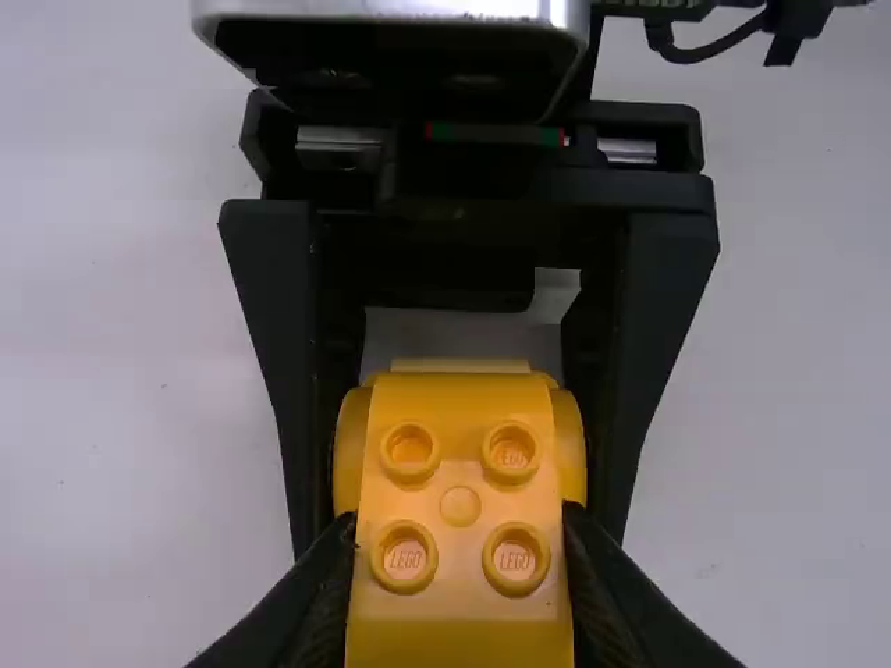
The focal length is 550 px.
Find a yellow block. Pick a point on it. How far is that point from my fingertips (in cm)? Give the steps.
Where the fingertips would meet: at (460, 536), depth ~ 9.5 cm
Yellow block: at (460, 462), depth ~ 9.0 cm
Ahead = object depth - fingertip depth = 9.0 - 9.5 = -0.5 cm
Right of the fingertips ~ 0.0 cm
Down from the fingertips ~ -1.4 cm
Distance = sqrt(ahead**2 + right**2 + down**2) = sqrt((-0.5)**2 + 0.0**2 + (-1.4)**2) = 1.5 cm
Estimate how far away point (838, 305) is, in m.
0.182
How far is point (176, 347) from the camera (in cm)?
16.9
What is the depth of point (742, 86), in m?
0.255
